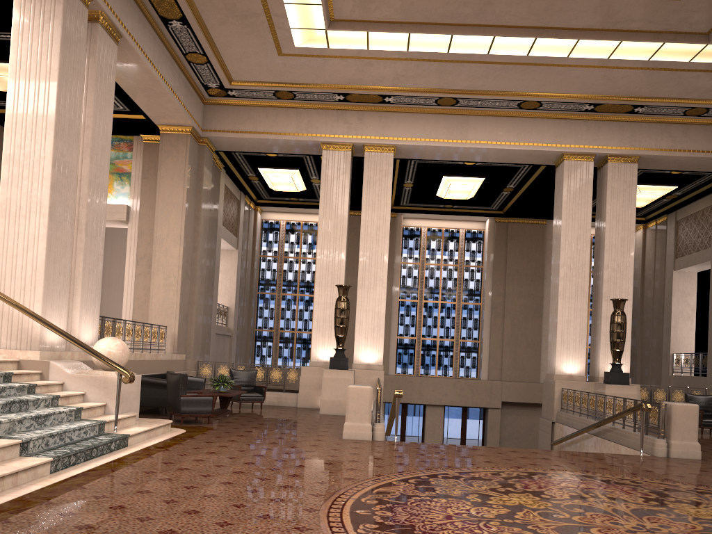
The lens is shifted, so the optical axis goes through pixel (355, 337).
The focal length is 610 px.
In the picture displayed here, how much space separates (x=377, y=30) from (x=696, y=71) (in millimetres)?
6503

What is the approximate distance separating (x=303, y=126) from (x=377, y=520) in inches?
469

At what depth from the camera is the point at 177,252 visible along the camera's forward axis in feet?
46.1

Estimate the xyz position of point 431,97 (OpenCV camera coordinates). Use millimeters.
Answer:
(1717, -5454, 13943)

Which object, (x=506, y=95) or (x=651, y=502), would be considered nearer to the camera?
(x=651, y=502)

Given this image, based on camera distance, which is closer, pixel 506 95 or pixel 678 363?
pixel 506 95

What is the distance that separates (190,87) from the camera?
13692 millimetres

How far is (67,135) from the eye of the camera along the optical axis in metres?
8.71

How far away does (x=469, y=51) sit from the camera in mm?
11936

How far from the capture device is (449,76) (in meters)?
13.0

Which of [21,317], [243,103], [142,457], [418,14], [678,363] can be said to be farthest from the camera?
[678,363]

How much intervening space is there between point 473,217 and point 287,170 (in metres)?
7.29

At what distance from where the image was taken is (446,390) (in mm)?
20808

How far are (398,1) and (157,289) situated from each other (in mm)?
7869

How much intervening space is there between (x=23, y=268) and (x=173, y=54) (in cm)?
639

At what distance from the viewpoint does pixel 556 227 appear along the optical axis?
588 inches

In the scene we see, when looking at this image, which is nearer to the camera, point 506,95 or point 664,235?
point 506,95

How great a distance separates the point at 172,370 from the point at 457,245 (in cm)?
1205

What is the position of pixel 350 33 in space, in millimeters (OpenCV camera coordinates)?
(-98, -5714, 11503)

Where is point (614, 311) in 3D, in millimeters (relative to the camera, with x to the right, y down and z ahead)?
(5542, -547, 13142)

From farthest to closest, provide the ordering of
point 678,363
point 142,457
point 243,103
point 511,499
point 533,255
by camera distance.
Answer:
point 533,255
point 678,363
point 243,103
point 142,457
point 511,499

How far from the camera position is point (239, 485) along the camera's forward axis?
5.64m

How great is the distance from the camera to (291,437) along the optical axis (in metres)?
9.14
